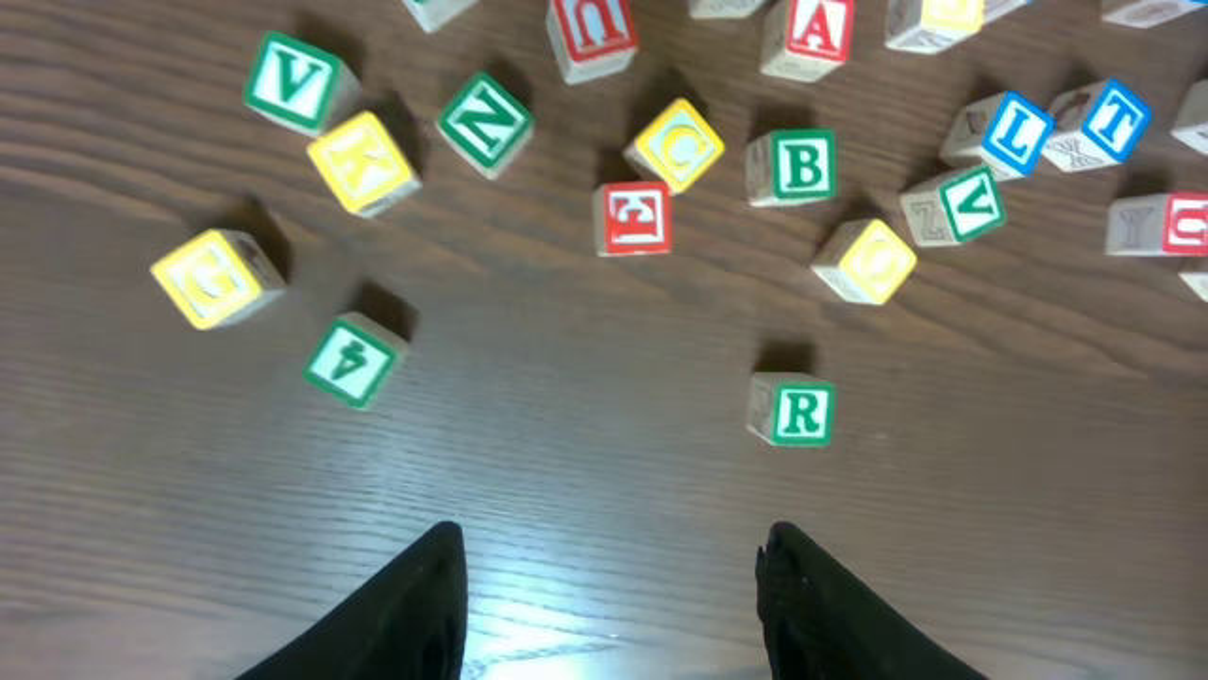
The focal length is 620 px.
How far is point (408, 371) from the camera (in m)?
0.286
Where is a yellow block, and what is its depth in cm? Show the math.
Position in the image: (878, 263)
Edges: (855, 286), (900, 238)
Span in pixels = sqrt((900 - 855)^2 + (286 - 238)^2) = 66 px
Actual span ≈ 3.1 cm
Distance from the camera = focal length * actual span / span in pixels = 620 * 3.1 / 66 = 29.1 cm
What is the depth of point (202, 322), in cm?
24.2
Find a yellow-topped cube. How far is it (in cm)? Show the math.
Position in the image: (359, 159)
Edges: (330, 188), (395, 145)
Span in pixels = sqrt((395 - 330)^2 + (188 - 145)^2) = 78 px
Actual span ≈ 3.1 cm
Distance from the camera = focal length * actual span / span in pixels = 620 * 3.1 / 78 = 24.6 cm
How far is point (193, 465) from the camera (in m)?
0.276
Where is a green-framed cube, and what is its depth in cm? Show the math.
Position in the image: (304, 87)
Edges: (287, 127), (318, 48)
Span in pixels = sqrt((318 - 287)^2 + (127 - 48)^2) = 85 px
Actual span ≈ 3.3 cm
Distance from the camera = focal length * actual span / span in pixels = 620 * 3.3 / 85 = 24.1 cm
